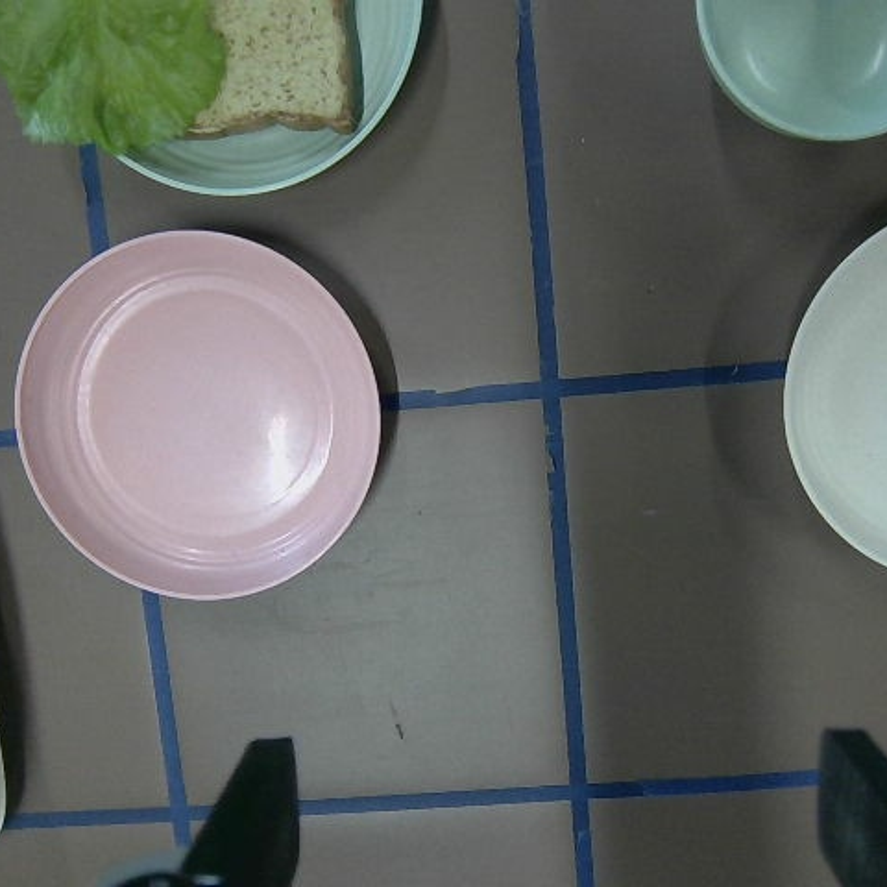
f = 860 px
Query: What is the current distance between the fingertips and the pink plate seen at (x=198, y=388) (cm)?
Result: 37.6 cm
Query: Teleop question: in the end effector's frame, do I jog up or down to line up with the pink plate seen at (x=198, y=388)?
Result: up
